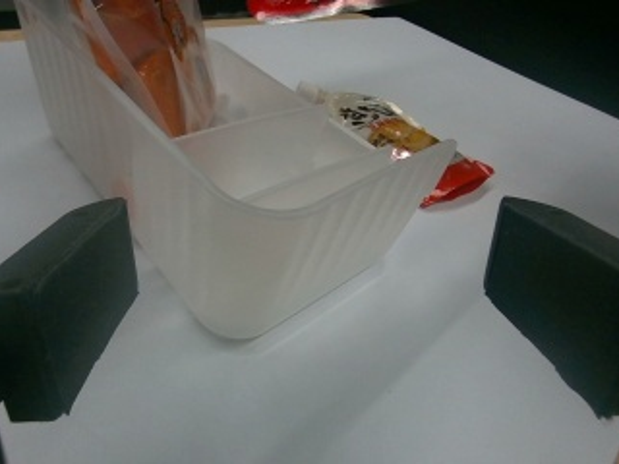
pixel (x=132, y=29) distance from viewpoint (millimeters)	182
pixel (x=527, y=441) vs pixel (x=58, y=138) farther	pixel (x=58, y=138)
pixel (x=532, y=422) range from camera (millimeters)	205
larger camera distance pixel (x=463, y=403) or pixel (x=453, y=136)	pixel (x=453, y=136)
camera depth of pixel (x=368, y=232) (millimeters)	198
